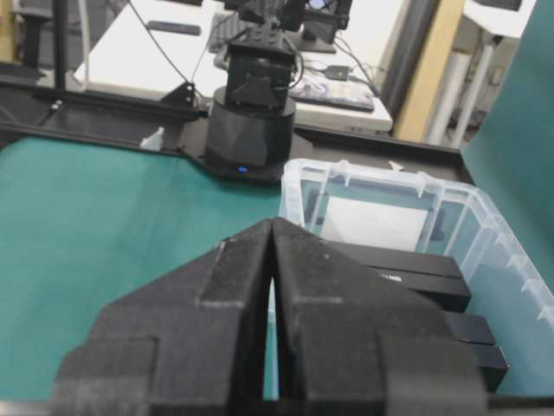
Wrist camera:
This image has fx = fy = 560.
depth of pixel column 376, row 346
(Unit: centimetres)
8.0 centimetres
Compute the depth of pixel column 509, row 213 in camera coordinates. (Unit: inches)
27.2 inches
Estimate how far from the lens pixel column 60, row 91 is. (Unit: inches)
33.0 inches
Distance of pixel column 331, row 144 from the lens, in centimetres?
85.5 centimetres
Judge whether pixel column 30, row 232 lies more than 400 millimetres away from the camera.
yes
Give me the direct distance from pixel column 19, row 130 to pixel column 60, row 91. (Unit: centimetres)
13.2 centimetres
